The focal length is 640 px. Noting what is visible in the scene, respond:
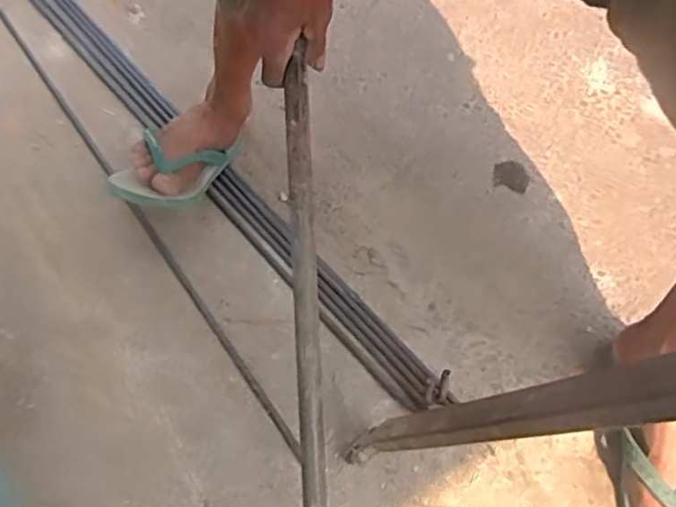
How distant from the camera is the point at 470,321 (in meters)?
0.793

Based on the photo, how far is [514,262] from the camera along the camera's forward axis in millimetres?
840

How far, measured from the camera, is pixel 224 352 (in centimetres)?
75.5

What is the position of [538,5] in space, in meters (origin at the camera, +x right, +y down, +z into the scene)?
(0.340, -0.420, 1.130)

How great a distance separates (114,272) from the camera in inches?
32.87

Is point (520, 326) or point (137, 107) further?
point (137, 107)

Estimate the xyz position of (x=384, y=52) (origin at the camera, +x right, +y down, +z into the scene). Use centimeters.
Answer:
(7.4, -32.5, 106.1)

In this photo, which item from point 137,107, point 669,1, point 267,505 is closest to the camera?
point 669,1

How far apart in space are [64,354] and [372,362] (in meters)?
0.371

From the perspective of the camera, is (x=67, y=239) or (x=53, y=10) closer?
(x=67, y=239)

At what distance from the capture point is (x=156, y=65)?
106.9cm

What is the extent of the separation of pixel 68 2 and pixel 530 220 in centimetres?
91.8

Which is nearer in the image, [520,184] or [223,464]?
[223,464]

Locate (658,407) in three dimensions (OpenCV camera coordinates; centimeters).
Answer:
(14.3, 6.9, 29.2)

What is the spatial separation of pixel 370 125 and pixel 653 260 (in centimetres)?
42.9

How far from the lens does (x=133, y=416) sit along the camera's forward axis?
71.2 cm

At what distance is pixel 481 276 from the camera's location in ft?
2.718

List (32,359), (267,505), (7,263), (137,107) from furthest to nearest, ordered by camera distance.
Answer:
1. (137,107)
2. (7,263)
3. (32,359)
4. (267,505)

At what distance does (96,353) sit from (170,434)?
0.146 meters

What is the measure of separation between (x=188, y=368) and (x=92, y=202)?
31.6cm

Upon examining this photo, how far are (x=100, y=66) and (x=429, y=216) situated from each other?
2.016 ft

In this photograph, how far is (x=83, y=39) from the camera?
112.3cm

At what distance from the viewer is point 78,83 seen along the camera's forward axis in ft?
3.432
